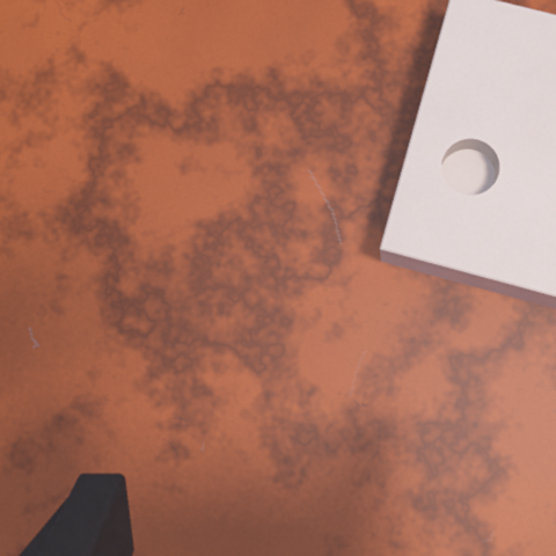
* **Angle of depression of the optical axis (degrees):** 79
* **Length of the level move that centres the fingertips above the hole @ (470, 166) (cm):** 8.5
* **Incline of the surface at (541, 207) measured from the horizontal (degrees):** 0
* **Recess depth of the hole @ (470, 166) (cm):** 1.1
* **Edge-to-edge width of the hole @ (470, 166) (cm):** 1.6
